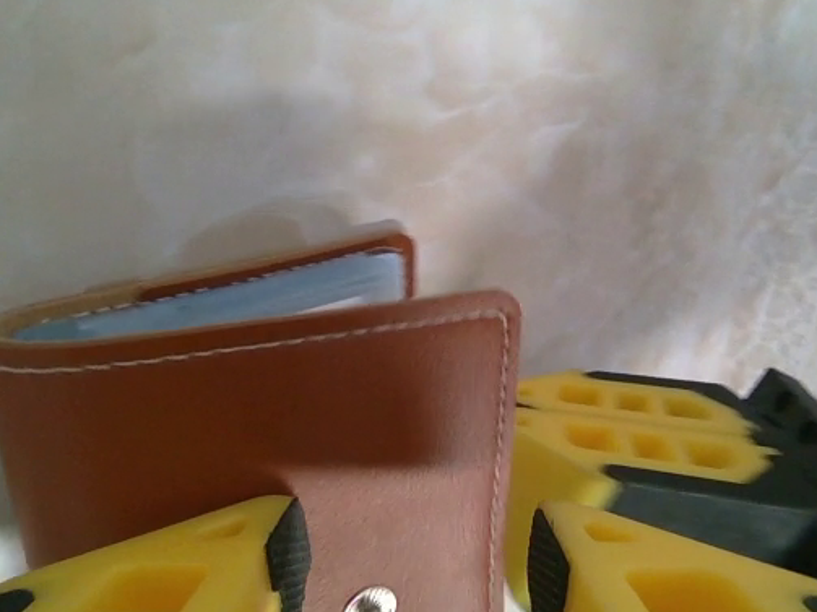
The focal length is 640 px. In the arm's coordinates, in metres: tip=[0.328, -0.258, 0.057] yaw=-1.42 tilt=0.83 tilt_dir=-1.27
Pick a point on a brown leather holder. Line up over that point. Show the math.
Brown leather holder: at (369, 413)
Going straight down, the gripper lands at: (394, 514)
Gap right in the image ≈ -0.002 m
Gap up in the image ≈ 0.018 m
Image right, in the arm's axes = (cos(yaw), sin(yaw)) = (cos(-1.42), sin(-1.42)) = (0.150, -0.989)
Image up, in the arm's axes = (-sin(yaw), cos(yaw)) = (0.989, 0.150)
Move = gap right × image right + gap up × image up = -0.002 × (0.150, -0.989) + 0.018 × (0.989, 0.150) = (0.018, 0.005) m
New position = tip + move = (0.328, -0.258) + (0.018, 0.005) = (0.346, -0.253) m
Distance to move = √(0.018² + 0.005²) = 0.019 m
Lined up before moving (within 0.02 m)? 0.019 < 0.02, so yes
